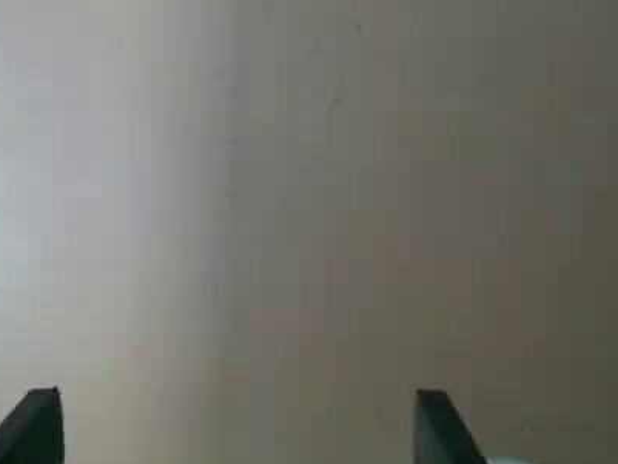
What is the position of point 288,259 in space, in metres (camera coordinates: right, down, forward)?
(-0.022, 0.028, 0.637)

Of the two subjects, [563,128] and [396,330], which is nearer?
[563,128]

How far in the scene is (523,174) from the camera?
62.0cm

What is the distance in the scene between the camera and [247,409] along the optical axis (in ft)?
2.218

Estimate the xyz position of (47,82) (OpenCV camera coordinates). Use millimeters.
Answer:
(-270, -154, 588)

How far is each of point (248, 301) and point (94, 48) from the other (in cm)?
30.8

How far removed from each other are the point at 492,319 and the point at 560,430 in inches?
5.99

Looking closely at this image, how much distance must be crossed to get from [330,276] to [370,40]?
0.247m

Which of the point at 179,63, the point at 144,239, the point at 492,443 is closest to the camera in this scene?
the point at 179,63

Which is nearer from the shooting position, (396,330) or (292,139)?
(292,139)

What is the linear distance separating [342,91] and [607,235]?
314 mm

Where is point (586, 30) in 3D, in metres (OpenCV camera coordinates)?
(0.273, -0.200, 0.587)

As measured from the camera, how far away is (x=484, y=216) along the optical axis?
2.066 ft

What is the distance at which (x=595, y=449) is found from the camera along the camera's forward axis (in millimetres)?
694

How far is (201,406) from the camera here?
67.5 centimetres

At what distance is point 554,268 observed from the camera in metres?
0.644

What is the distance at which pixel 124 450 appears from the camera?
0.686 meters

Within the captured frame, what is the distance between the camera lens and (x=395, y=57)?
590 mm

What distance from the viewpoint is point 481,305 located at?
2.141 feet

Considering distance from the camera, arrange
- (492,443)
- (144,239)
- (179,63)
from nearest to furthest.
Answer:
1. (179,63)
2. (144,239)
3. (492,443)

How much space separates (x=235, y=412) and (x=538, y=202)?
397mm

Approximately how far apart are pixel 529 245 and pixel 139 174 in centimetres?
41.4

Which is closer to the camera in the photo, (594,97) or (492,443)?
(594,97)
